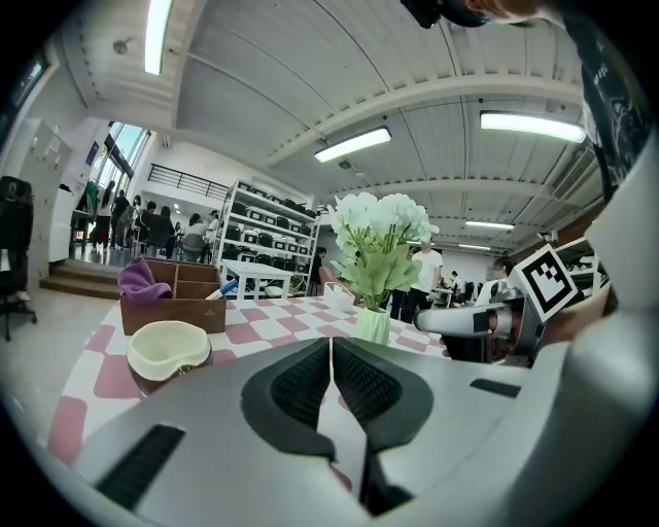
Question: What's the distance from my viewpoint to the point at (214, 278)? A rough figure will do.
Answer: 33 cm

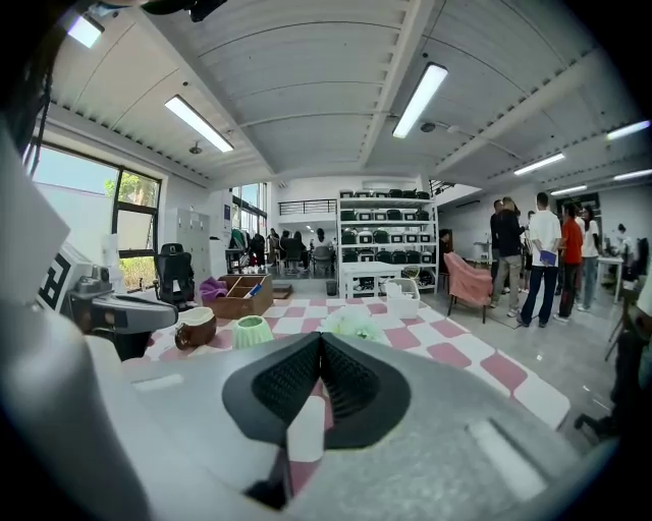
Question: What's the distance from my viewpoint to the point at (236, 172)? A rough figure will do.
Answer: 311 cm

